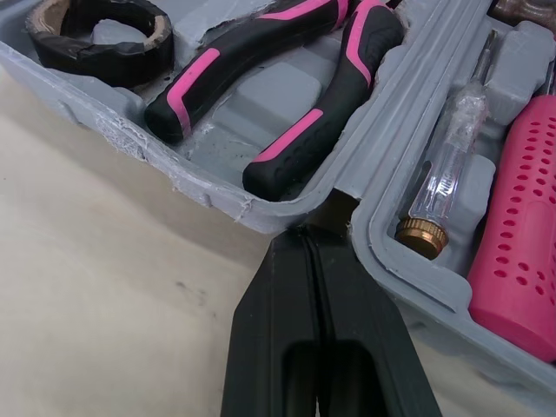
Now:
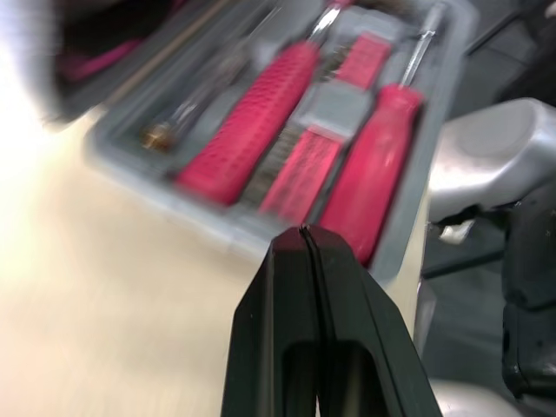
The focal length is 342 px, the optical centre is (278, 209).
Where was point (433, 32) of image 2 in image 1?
out of view
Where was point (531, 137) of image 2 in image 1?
out of view
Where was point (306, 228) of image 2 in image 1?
on the gripper
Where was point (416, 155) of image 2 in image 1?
out of view
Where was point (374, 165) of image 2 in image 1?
out of view
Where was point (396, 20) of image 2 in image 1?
out of view
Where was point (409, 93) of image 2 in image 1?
out of view
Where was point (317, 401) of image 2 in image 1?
on the gripper
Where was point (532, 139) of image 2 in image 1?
out of view
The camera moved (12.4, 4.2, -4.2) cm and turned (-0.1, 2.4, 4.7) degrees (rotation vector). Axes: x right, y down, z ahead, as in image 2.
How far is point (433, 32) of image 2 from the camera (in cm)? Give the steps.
Same point in image 1: out of view, so can't triangulate
Depth ≈ 19.6 cm
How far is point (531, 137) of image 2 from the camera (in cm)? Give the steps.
Same point in image 1: out of view, so can't triangulate
Depth ≈ 24.4 cm
